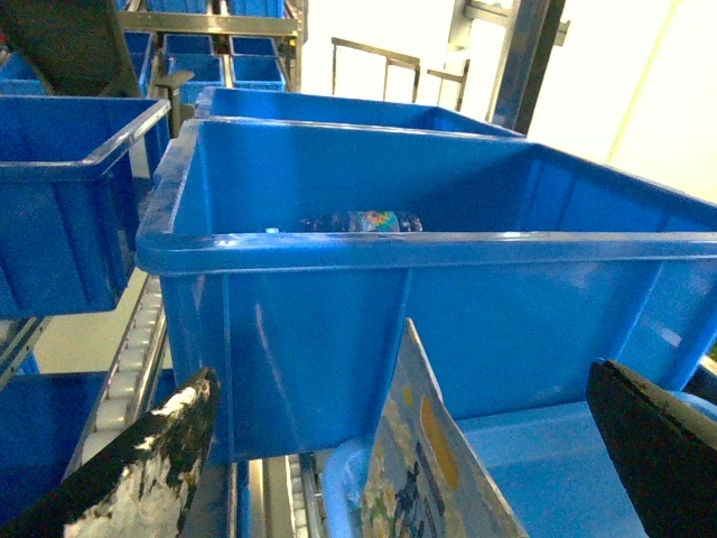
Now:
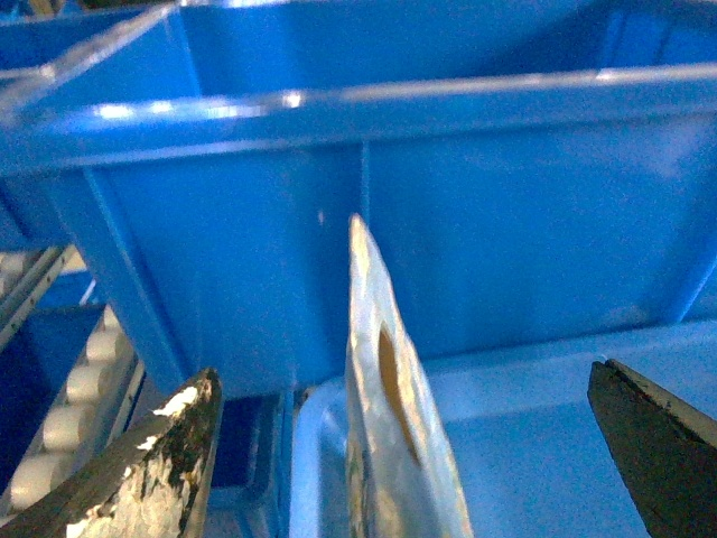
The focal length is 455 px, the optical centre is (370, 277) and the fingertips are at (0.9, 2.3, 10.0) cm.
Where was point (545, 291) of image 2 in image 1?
[511, 374]
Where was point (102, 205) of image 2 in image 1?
[225, 301]
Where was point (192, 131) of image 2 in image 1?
[302, 255]
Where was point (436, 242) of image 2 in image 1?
[447, 339]
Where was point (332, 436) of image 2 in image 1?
[351, 487]
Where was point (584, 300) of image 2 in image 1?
[534, 380]
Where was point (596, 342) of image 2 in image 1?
[540, 413]
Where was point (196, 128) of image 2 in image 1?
[305, 253]
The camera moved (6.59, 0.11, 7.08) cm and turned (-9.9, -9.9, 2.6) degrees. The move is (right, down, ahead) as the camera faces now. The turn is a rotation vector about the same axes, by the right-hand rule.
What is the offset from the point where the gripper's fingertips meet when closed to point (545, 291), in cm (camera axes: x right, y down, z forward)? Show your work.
Match in image 1: (511, 374)
Lens distortion: small
With the camera's turn undone = (511, 374) rotated by (9.9, 9.9, -2.6) degrees = (602, 289)
Disparity in x = 602 - 545 = 57 px
Pixels from centre = 602 - 370 = 232 px
Depth = (focal length · move right - pixels from centre · move ahead) / disparity = (455 · 6.59 - 232 · 7.08) / 57 = (2998.45 - 1642.56) / 57 = 1355.89 / 57 = 23.8 cm
Right of the camera = (x - centre x) · depth / focal length = (545 - 370) · 23.8 / 455 = 9.2 cm
Down from the camera = (y - centre y) · depth / focal length = (291 - 277) · 23.8 / 455 = 0.7 cm
From the fingertips = (right, down, depth) - fingertips = (9.2, 0.7, 23.8) - (0.9, 2.3, 10.0) = (8.3, -1.6, 13.8) cm
Between the fingers? no
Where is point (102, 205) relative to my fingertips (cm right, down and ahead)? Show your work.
Match in image 1: (225, 301)
Lens distortion: small
With the camera's turn undone = (225, 301) rotated by (9.9, 9.9, -2.6) degrees = (307, 227)
Disparity in x = 307 - 102 = 205 px
Pixels from centre = 307 - 370 = -63 px
Depth = (focal length · move right - pixels from centre · move ahead) / disparity = (455 · 6.59 - (-63) · 7.08) / 205 = (2998.45 - (-446.04)) / 205 = 3444.49 / 205 = 16.8 cm
Right of the camera = (x - centre x) · depth / focal length = (102 - 370) · 16.8 / 455 = -9.9 cm
Down from the camera = (y - centre y) · depth / focal length = (205 - 277) · 16.8 / 455 = -2.7 cm
From the fingertips = (right, down, depth) - fingertips = (-9.9, -2.7, 16.8) - (0.9, 2.3, 10.0) = (-10.8, -5.0, 6.8) cm
Between the fingers? no
